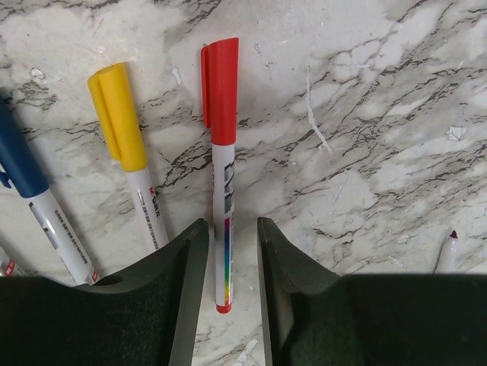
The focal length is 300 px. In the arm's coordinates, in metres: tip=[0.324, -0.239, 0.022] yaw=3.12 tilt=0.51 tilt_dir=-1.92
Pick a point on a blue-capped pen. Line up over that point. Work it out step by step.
Blue-capped pen: pixel (23, 167)
Where the gripper would land: (231, 224)
Error right in the picture ≈ -0.084 m
Error up in the picture ≈ 0.036 m
Picture right, in the arm's axes = (cos(yaw), sin(yaw)) = (cos(3.12), sin(3.12)) = (-1.000, 0.022)
Picture up, in the arm's axes = (-sin(yaw), cos(yaw)) = (-0.022, -1.000)
Move = error right × picture right + error up × picture up = -0.084 × (-1.000, 0.022) + 0.036 × (-0.022, -1.000) = (0.083, -0.038) m
New position = tip + move = (0.324, -0.239) + (0.083, -0.038) = (0.407, -0.277) m
Distance to move = √(0.083² + (-0.038)²) = 0.091 m
Lined up to begin with (within 0.02 m)? 0.091 ≥ 0.02, so no
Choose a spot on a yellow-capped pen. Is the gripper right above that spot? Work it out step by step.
Yellow-capped pen: pixel (122, 123)
Where the gripper would land: (231, 224)
Error right in the picture ≈ -0.043 m
Error up in the picture ≈ 0.052 m
Picture right, in the arm's axes = (cos(yaw), sin(yaw)) = (cos(3.12), sin(3.12)) = (-1.000, 0.022)
Picture up, in the arm's axes = (-sin(yaw), cos(yaw)) = (-0.022, -1.000)
Move = error right × picture right + error up × picture up = -0.043 × (-1.000, 0.022) + 0.052 × (-0.022, -1.000) = (0.042, -0.053) m
New position = tip + move = (0.324, -0.239) + (0.042, -0.053) = (0.366, -0.292) m
Distance to move = √(0.042² + (-0.053)²) = 0.068 m
Lined up (within 0.02 m)? 0.068 ≥ 0.02, so no
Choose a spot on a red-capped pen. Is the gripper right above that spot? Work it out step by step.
Red-capped pen: pixel (221, 191)
Where the gripper would land: (231, 224)
Error right in the picture ≈ -0.005 m
Error up in the picture ≈ 0.020 m
Picture right, in the arm's axes = (cos(yaw), sin(yaw)) = (cos(3.12), sin(3.12)) = (-1.000, 0.022)
Picture up, in the arm's axes = (-sin(yaw), cos(yaw)) = (-0.022, -1.000)
Move = error right × picture right + error up × picture up = -0.005 × (-1.000, 0.022) + 0.020 × (-0.022, -1.000) = (0.005, -0.020) m
New position = tip + move = (0.324, -0.239) + (0.005, -0.020) = (0.329, -0.259) m
Distance to move = √(0.005² + (-0.020)²) = 0.021 m
Lined up (within 0.02 m)? 0.021 ≥ 0.02, so no
